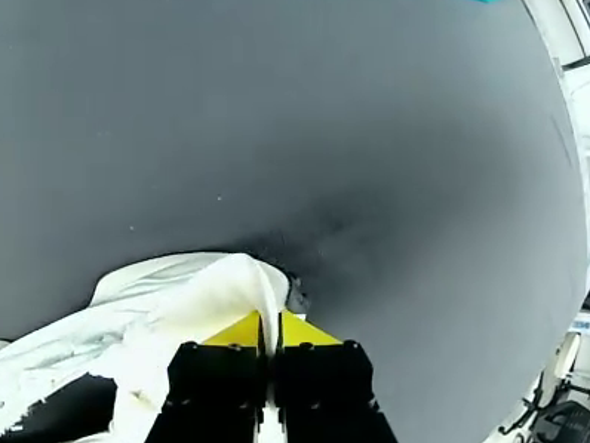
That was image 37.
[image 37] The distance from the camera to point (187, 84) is 7 in.
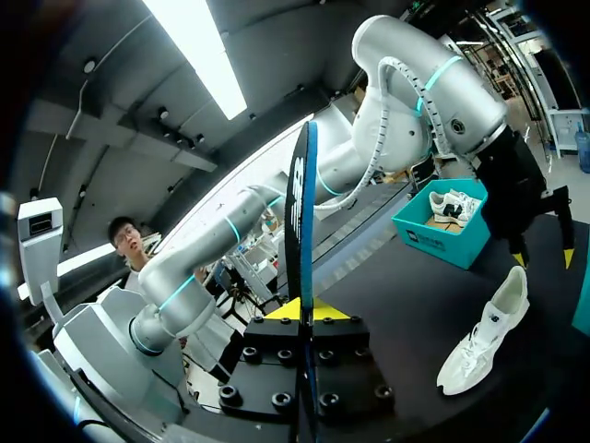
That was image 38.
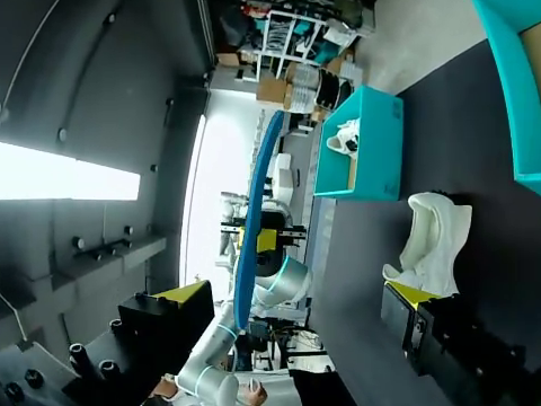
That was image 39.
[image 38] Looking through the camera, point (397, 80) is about 6 in away.
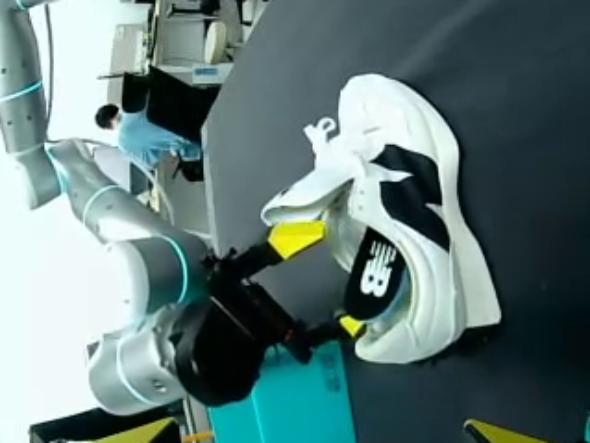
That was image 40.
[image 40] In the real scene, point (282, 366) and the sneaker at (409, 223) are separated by 11 in, point to point.
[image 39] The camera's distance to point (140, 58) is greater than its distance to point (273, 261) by 100 in.
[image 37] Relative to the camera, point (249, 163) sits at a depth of 8 in.
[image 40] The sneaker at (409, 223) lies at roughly 12 in from the camera.
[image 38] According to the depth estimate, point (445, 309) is 15 in from the camera.
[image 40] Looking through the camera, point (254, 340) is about 13 in away.
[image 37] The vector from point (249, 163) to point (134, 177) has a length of 3 in.
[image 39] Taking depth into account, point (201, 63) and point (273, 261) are 202 in apart.
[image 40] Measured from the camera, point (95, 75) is 128 in away.
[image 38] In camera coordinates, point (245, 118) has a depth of 157 in.
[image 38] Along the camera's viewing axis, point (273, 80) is 125 in out.
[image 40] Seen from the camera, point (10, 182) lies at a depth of 107 in.
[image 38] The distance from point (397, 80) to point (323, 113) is 201 in.
